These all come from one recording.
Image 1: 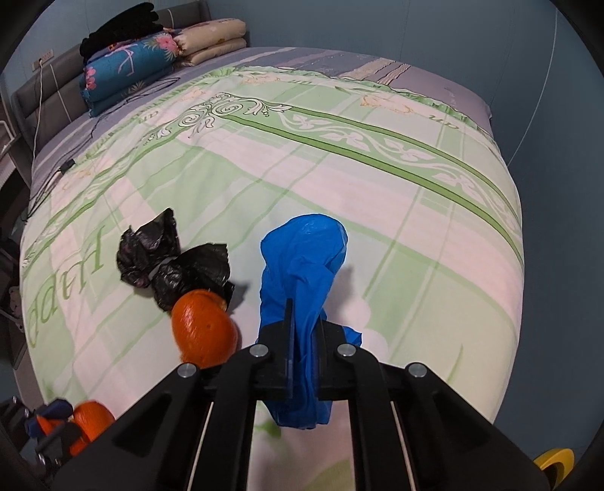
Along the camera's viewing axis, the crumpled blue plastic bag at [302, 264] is 4.9 inches out.
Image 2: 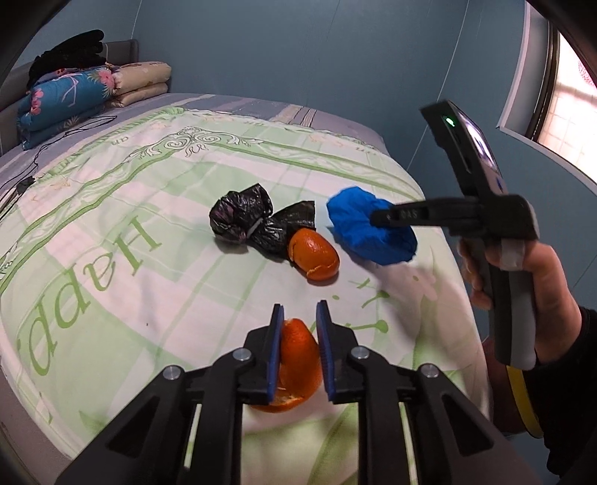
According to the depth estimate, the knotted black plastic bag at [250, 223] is 9.5 inches from the camera.
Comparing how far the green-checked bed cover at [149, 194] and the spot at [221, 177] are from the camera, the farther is the spot at [221, 177].
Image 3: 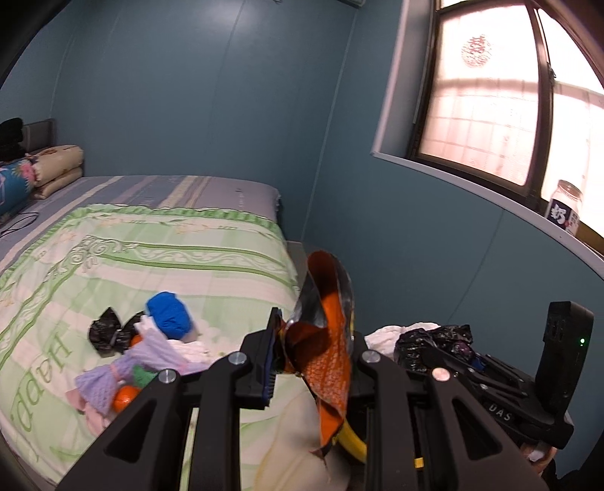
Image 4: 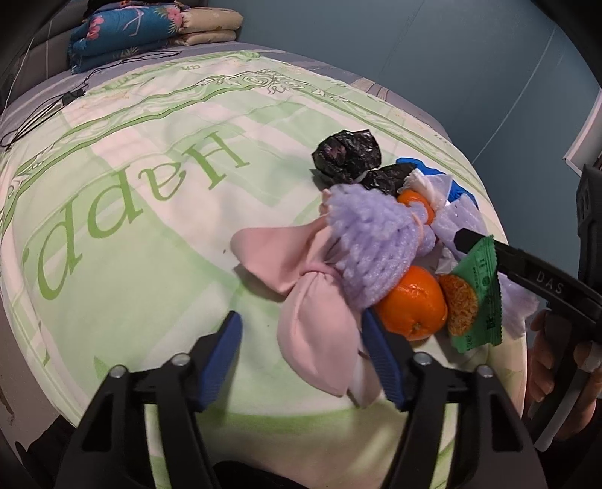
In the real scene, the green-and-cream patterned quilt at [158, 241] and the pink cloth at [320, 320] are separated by 4.5 inches, point to point.
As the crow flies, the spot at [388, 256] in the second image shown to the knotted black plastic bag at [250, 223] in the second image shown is 6.0 inches.
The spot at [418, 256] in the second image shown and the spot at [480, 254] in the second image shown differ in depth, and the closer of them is the spot at [480, 254] in the second image shown.
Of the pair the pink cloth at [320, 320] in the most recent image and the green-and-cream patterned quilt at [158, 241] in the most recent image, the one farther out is the green-and-cream patterned quilt.
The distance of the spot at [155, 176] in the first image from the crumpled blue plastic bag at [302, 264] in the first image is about 12.0 inches.
